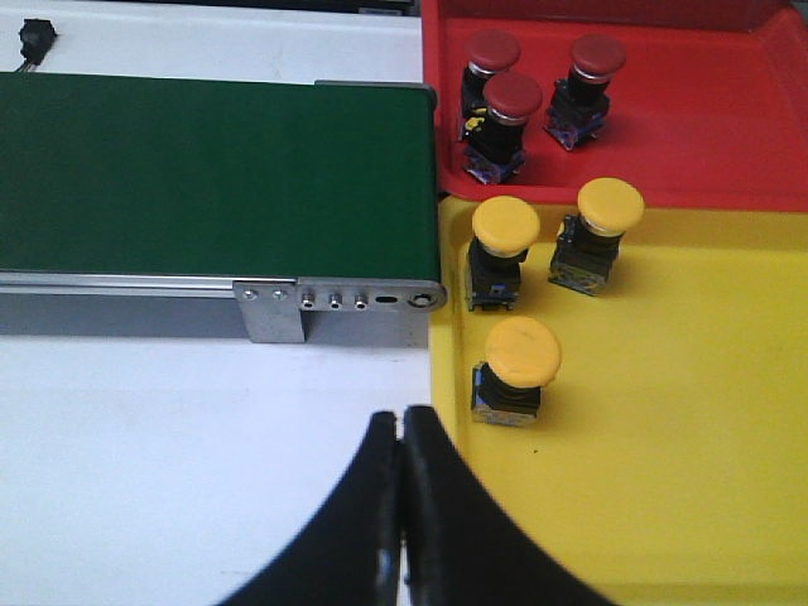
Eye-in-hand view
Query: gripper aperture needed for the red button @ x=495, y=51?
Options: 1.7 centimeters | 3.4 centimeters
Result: 3.4 centimeters
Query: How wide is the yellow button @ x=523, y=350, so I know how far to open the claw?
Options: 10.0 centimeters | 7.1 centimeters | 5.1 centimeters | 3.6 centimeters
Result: 3.6 centimeters
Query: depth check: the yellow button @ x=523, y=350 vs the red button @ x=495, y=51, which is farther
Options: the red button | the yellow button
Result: the red button
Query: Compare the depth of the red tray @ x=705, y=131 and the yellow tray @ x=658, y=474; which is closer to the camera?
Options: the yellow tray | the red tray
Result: the yellow tray
